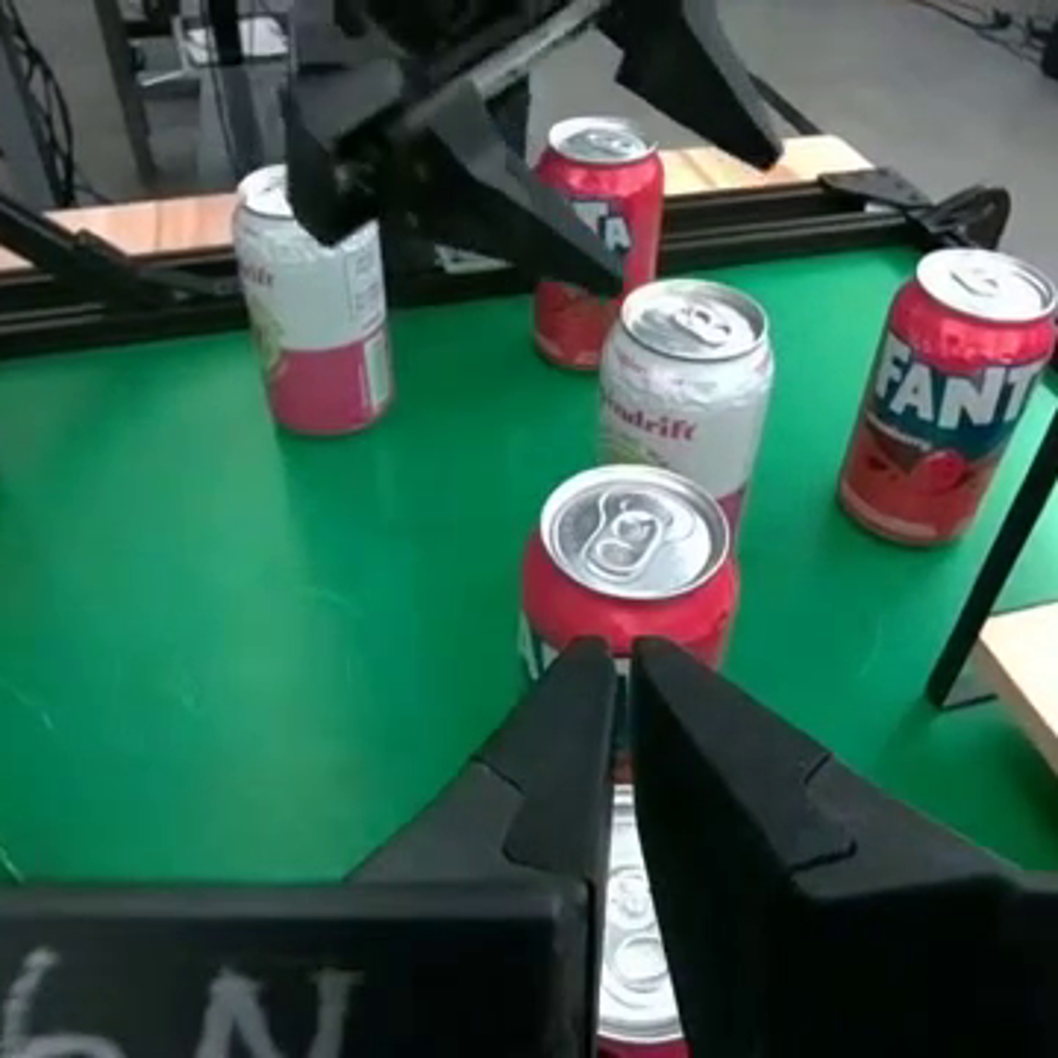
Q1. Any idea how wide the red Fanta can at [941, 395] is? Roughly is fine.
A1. Probably around 6 cm.

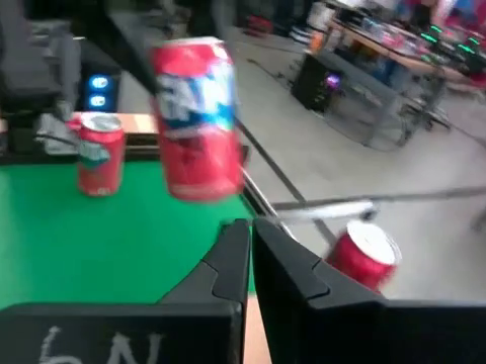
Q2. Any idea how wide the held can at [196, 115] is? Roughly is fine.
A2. Probably around 6 cm.

